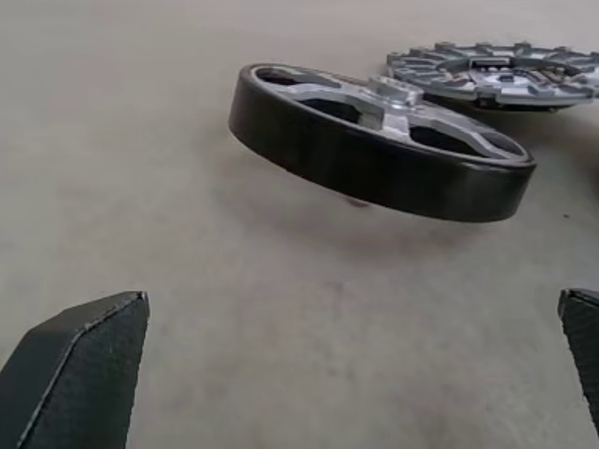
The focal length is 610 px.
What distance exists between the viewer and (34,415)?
0.06 m

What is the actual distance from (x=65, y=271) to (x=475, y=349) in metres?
0.10

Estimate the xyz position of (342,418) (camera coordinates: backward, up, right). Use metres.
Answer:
(-0.123, -0.040, 0.009)

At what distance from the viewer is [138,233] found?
158mm

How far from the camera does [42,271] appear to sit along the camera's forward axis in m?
0.14

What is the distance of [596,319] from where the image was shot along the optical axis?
0.298 feet

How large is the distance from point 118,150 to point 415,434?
120mm

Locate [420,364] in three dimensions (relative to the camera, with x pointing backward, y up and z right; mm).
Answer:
(-139, -32, 28)

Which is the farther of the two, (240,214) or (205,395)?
(240,214)

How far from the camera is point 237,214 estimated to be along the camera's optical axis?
0.17 m

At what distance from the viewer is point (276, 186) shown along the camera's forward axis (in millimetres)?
185

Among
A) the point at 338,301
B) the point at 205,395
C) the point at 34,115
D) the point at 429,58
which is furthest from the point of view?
the point at 429,58

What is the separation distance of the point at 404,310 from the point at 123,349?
0.08 meters

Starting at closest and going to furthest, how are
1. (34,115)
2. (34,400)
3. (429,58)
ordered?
(34,400)
(34,115)
(429,58)

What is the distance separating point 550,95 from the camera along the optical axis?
21.7cm

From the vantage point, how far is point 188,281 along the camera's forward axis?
0.15 metres

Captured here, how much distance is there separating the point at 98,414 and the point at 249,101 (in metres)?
0.10

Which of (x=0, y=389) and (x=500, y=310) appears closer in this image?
(x=0, y=389)

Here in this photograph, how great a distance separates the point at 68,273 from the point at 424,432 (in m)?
0.09

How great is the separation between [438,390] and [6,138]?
143 mm

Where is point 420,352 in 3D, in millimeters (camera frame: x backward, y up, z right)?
(-142, -30, 28)

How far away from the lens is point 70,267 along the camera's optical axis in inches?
5.68

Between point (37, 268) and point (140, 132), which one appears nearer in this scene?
point (37, 268)
